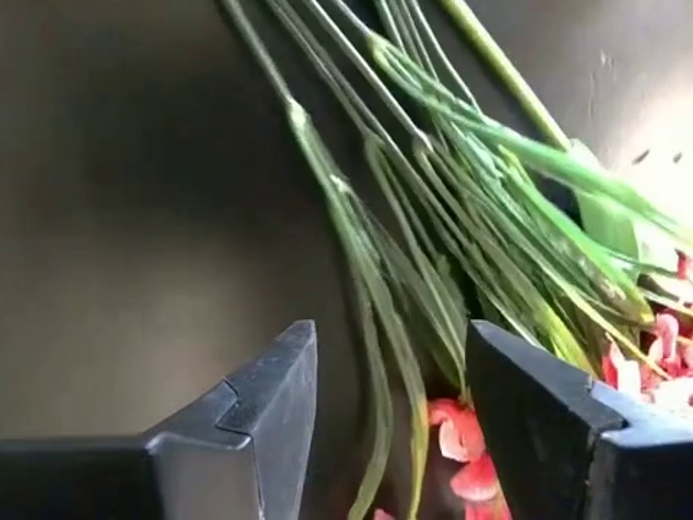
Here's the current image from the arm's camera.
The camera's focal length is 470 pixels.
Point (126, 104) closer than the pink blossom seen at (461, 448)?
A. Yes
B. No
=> A
